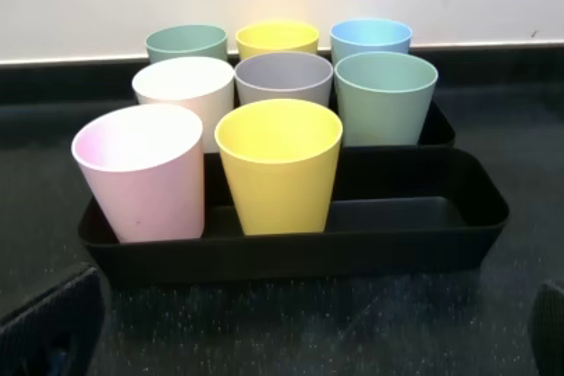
> Horizontal direction for moving the yellow cup at (279, 134) to the pink cup at (137, 148)? (left/right)
left
> Toward the black tray at (418, 208), how far does the pink cup at (137, 148) need to go in each camera direction: left/right, up/down, forward/back? Give it in cm. Use signs: + is right and down and forward.
[+19.6, +4.4, +5.6]
> The gripper's maximum opening is 10cm. Is the pink cup at (137, 148) narrow enough to go between the fingers?
yep
